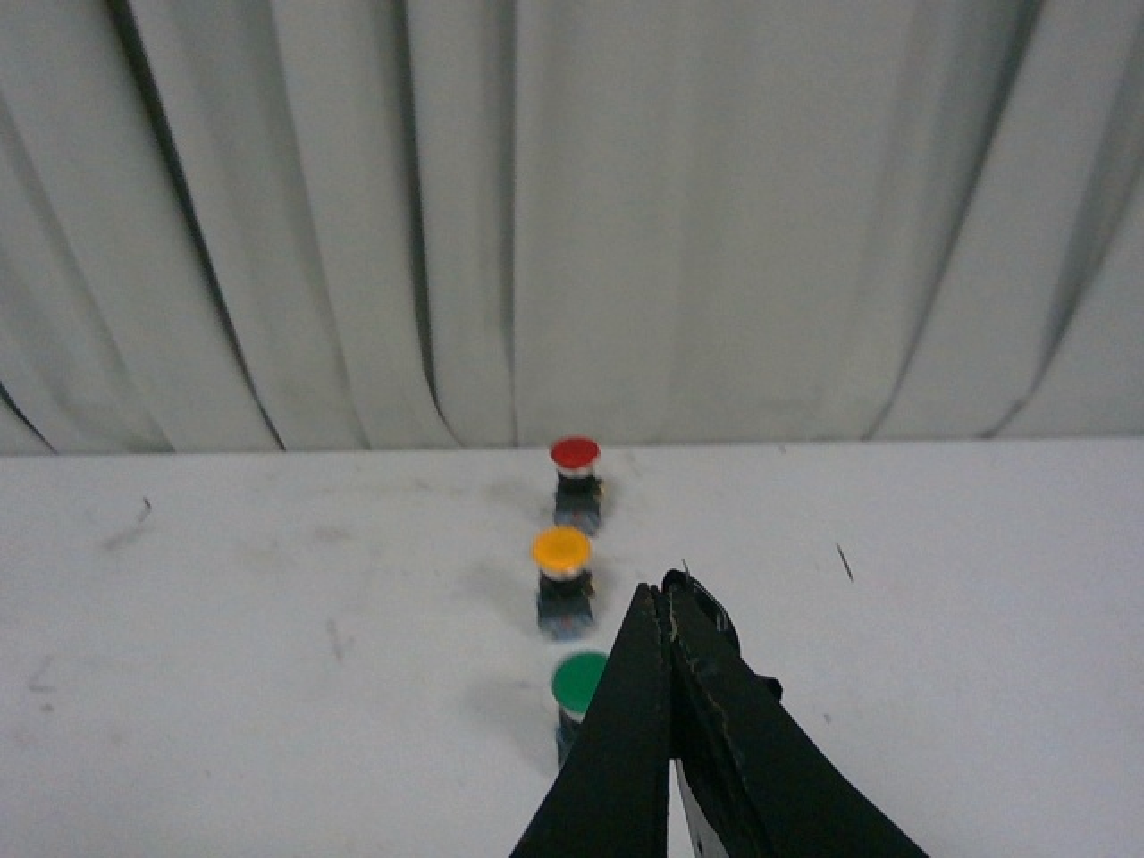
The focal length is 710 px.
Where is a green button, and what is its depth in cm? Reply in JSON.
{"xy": [578, 674], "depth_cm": 37.5}
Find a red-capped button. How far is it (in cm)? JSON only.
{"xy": [574, 451], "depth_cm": 55.8}
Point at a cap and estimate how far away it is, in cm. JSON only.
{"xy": [562, 549], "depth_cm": 46.1}
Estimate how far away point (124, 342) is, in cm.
61.0
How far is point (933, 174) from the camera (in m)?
0.517
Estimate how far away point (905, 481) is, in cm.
63.4
